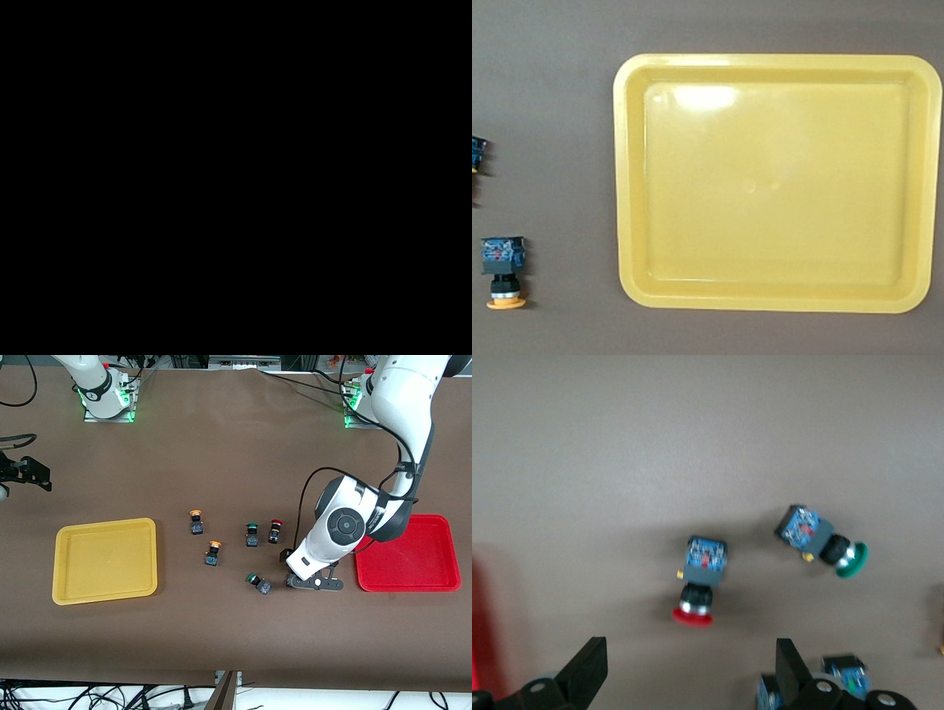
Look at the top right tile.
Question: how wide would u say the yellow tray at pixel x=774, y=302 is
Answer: Around 33.4 centimetres

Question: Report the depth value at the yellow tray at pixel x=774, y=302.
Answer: Around 54.8 centimetres

